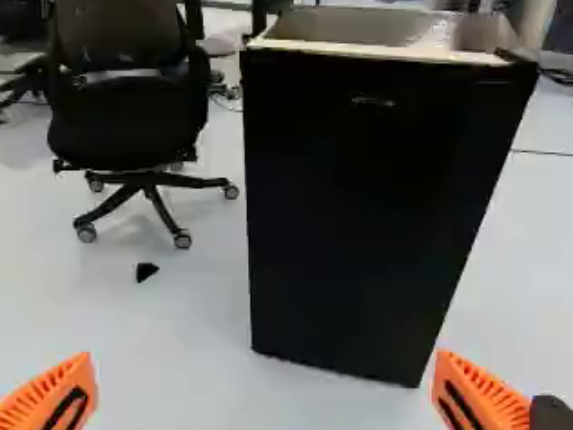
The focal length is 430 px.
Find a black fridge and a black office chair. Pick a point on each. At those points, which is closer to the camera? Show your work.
Black fridge: at (363, 222), depth ≈ 84.6 cm
Black office chair: at (115, 71), depth ≈ 144.7 cm
Compare the depths: 84.6 < 144.7
Answer: black fridge
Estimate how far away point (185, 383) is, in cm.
113.6
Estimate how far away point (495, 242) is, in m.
1.573
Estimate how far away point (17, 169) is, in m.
2.057
